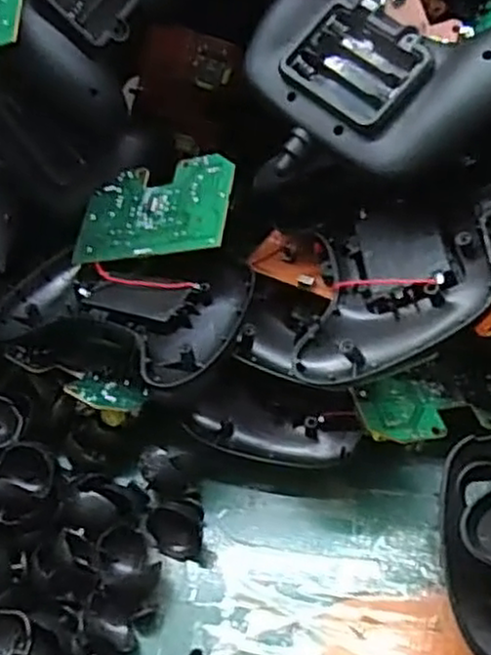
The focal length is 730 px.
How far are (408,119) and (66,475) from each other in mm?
223

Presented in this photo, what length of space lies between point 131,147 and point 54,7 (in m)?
0.087

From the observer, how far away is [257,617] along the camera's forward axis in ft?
1.020

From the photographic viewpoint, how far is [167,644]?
307 mm

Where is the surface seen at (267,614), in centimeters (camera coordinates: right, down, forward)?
(1.0, 12.2, 31.1)

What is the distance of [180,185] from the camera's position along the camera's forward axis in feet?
1.228

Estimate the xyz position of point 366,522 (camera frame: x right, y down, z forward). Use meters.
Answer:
(0.055, 0.089, 0.336)

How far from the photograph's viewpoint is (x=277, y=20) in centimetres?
33.9

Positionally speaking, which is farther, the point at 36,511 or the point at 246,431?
the point at 246,431

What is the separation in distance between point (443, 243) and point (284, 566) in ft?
0.515

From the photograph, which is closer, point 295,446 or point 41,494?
point 41,494

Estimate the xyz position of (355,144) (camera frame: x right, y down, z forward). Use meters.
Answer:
(0.047, -0.077, 0.311)

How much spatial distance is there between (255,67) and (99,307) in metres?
0.137

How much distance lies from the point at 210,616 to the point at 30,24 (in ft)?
0.950

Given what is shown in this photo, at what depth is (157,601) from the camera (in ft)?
1.039

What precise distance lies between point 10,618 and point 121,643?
46 mm

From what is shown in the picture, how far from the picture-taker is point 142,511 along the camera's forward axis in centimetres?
32.7

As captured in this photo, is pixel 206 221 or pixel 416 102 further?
pixel 206 221

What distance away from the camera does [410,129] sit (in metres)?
0.302

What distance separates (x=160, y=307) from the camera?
35.3 cm

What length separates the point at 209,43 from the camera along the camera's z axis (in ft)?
1.321
